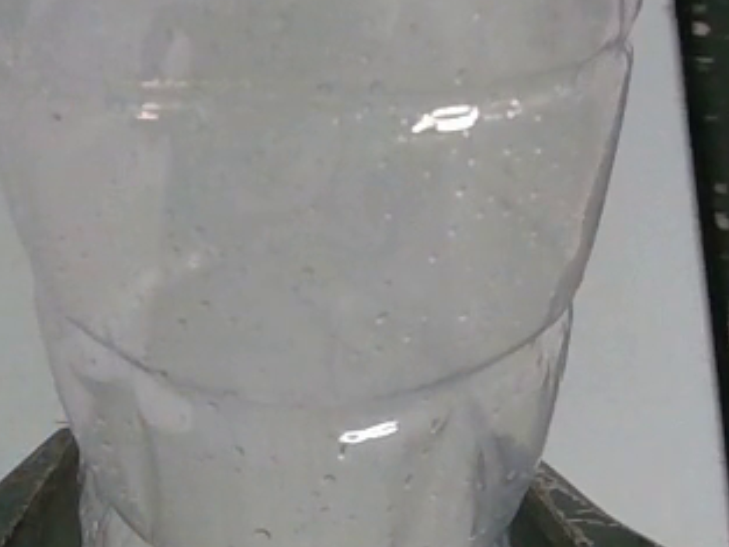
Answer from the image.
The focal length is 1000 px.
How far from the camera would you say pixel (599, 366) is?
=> 32.0 centimeters.
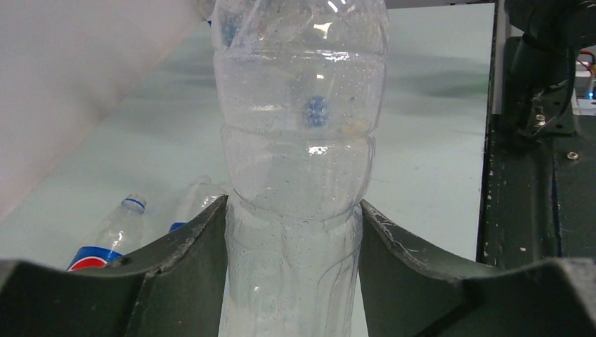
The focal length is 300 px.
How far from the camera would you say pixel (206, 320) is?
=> 10.9 centimeters.
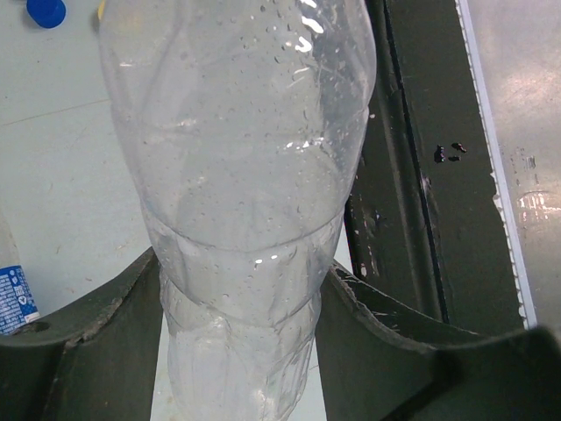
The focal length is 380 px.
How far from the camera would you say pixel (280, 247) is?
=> 8.4 centimeters.
